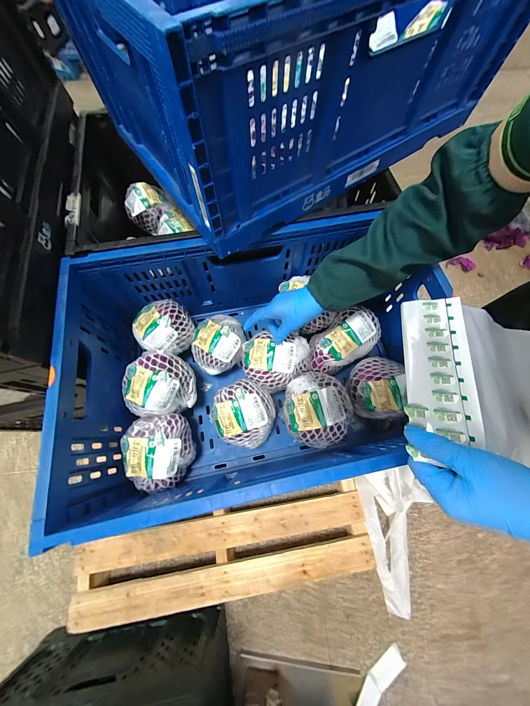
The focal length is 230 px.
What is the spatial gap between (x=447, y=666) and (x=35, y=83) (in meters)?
1.837

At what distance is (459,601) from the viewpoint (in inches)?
31.91

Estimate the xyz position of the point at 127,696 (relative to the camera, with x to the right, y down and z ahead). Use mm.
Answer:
(-323, 807, 544)

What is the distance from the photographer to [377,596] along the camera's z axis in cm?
82.0

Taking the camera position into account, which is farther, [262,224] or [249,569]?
[249,569]

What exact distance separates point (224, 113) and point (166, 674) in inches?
43.97

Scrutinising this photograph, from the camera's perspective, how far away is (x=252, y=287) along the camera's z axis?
1.732 feet

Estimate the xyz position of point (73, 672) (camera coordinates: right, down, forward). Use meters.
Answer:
(-0.527, 0.880, 0.639)

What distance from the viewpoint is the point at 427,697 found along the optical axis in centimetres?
73.0

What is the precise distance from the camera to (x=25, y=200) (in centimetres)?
33.9

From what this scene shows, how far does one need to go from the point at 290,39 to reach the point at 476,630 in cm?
152.3

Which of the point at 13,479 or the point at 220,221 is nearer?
the point at 220,221

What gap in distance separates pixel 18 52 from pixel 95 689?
52.94 inches

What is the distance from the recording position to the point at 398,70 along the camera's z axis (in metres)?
0.317

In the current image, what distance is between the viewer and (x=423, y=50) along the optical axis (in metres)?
0.315

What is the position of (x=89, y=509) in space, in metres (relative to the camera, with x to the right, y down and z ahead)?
(-0.242, 0.217, 0.321)

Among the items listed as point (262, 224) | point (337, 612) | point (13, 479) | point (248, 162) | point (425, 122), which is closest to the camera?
point (248, 162)

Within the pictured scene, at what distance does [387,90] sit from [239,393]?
506 millimetres

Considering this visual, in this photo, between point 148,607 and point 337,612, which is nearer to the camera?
point 148,607

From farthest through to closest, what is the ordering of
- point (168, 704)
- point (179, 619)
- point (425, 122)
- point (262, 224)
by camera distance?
point (179, 619)
point (168, 704)
point (425, 122)
point (262, 224)

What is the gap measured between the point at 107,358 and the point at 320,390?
38.9cm

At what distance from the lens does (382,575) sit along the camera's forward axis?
80.7 centimetres

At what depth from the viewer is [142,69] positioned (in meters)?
0.236
